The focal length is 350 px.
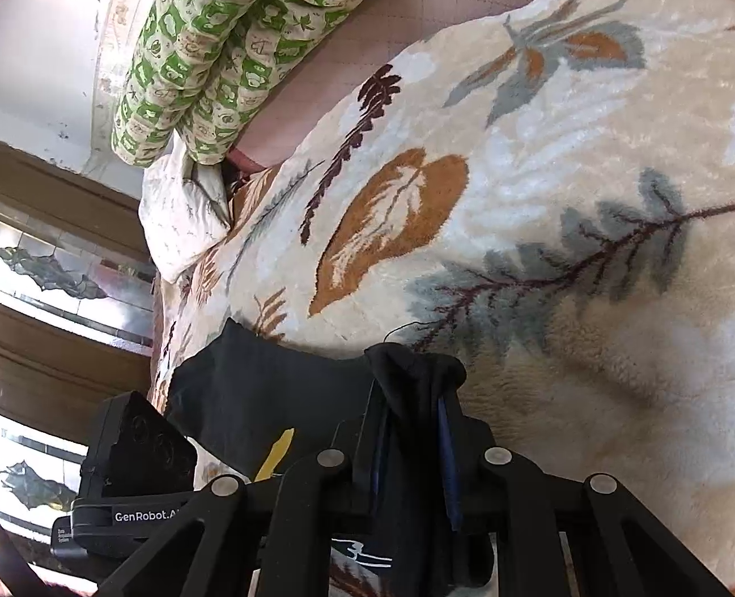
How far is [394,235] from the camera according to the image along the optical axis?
0.761 feet

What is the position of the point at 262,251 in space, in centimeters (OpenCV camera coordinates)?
(-13.5, -6.0, 43.1)

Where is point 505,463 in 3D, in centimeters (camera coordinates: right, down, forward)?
(3.1, 3.9, 7.0)

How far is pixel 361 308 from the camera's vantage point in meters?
0.236

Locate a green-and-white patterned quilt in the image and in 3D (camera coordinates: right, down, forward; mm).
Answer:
(231,25), at (-136, -250, 232)

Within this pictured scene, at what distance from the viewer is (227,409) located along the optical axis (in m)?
0.343

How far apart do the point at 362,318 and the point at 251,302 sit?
21.8cm

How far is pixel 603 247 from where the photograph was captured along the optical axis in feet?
0.392

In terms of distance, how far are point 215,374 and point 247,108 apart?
1.088 ft

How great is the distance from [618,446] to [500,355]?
6.7 centimetres

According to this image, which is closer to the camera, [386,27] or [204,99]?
[386,27]

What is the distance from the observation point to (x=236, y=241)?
561 mm

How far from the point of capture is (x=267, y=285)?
15.03 inches

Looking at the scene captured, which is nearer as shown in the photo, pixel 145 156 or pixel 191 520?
pixel 191 520

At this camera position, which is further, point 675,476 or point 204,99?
point 204,99

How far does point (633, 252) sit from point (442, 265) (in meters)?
0.095

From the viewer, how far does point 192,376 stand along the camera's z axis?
1.439ft

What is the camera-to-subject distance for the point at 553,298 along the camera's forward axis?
12.7 cm
